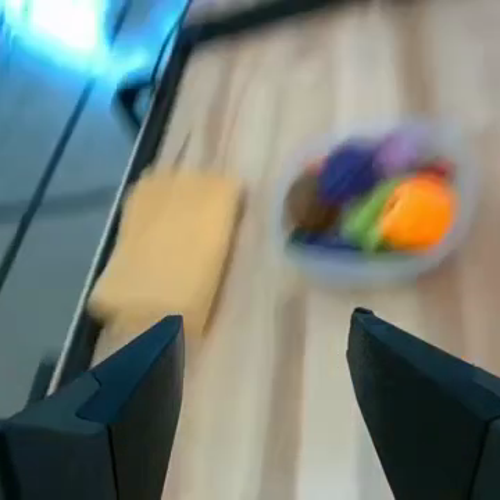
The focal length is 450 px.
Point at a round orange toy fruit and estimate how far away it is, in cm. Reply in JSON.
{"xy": [415, 222], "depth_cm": 33.8}
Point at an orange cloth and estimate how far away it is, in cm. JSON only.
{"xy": [159, 279], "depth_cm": 45.6}
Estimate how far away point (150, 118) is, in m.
0.667
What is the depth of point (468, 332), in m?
0.347
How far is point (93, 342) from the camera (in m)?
0.481
